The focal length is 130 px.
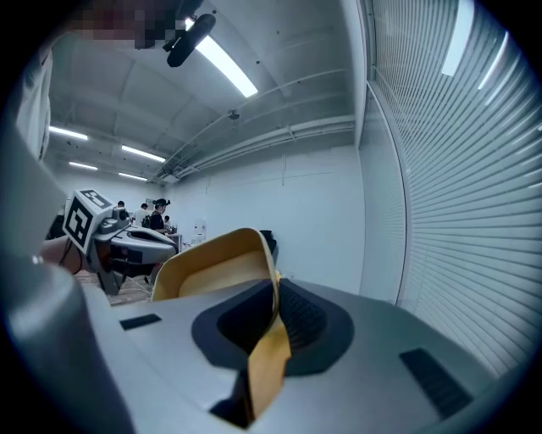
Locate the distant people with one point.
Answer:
[157,209]

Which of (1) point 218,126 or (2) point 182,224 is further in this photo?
(2) point 182,224

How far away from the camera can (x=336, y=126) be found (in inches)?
63.04

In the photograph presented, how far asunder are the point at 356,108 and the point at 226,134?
284.6cm

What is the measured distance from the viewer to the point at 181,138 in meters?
2.782

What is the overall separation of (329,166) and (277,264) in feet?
6.638

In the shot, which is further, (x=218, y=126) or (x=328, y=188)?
(x=218, y=126)

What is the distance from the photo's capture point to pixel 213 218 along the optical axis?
125.42 inches

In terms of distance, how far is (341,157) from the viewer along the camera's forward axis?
194.1 centimetres

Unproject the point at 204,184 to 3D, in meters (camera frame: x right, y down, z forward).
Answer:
(-2.106, -0.955, 3.549)

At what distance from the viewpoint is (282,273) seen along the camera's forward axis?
7.465ft

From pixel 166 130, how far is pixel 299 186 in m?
3.864

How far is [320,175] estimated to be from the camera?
82.73 inches

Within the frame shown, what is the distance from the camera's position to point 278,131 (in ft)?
6.146

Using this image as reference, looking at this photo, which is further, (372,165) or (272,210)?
(272,210)

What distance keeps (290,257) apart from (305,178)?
1.444m

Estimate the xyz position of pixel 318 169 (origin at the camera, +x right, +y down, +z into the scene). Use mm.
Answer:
(785, -831, 2133)

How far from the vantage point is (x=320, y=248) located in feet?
6.462
